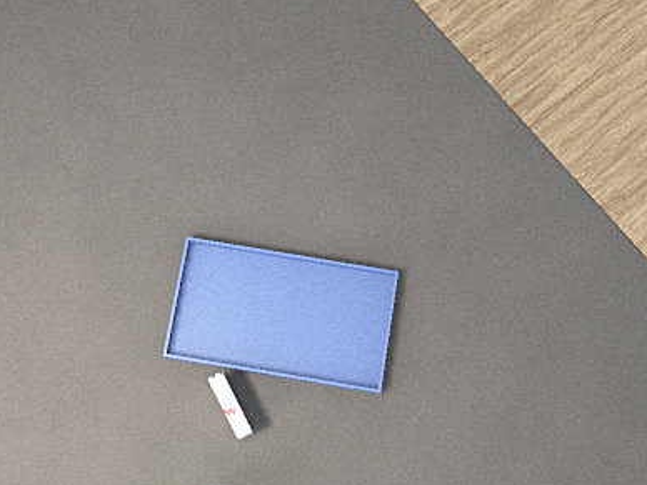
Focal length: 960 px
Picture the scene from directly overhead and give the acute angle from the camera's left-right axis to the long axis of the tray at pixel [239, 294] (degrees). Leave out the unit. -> 9
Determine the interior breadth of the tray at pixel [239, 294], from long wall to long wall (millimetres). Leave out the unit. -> 94
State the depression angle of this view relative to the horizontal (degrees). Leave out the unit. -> 76
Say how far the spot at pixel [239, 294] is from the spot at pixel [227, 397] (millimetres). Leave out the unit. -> 91
